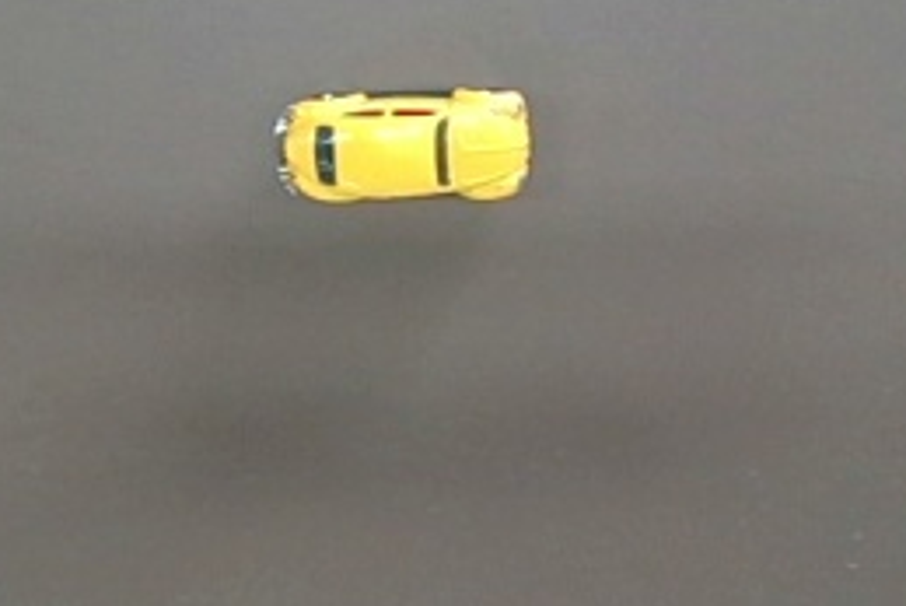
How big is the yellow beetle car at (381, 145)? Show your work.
Actual span ≈ 10.8 cm
Endpoints: (278, 145), (529, 145)
Apparent span = 529 - 278 = 251 px
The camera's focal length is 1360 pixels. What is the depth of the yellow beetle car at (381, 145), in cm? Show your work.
Depth = focal length × actual span / apparent span = 1360 × 10.8 / 251 = 58.5 cm
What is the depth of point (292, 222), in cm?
61.6
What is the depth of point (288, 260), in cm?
62.0
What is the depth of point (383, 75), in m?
0.600
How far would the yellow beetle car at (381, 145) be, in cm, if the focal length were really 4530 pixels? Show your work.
Depth = focal length × actual span / apparent span = 4530 × 10.8 / 251 = 194.9 cm
